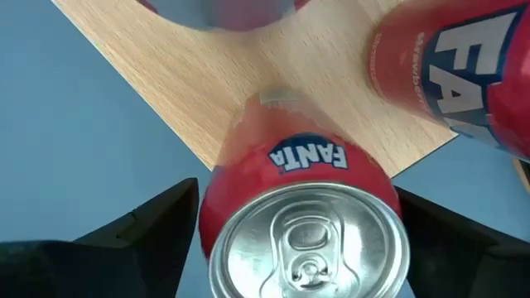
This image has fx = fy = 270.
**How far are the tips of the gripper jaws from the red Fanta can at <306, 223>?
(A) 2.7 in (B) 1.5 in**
B

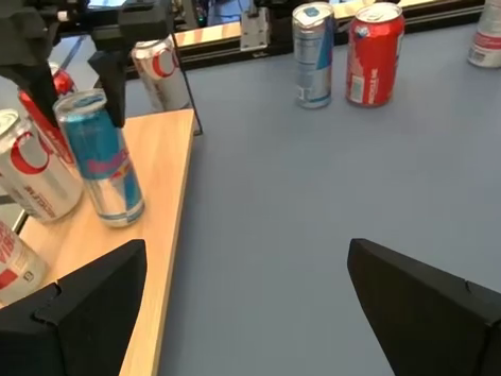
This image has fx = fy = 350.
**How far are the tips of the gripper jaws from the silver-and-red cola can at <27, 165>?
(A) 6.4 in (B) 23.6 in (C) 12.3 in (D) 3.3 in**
C

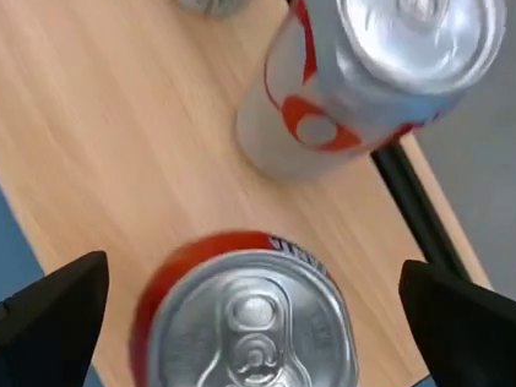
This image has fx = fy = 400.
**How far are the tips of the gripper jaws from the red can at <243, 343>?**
0.8 in

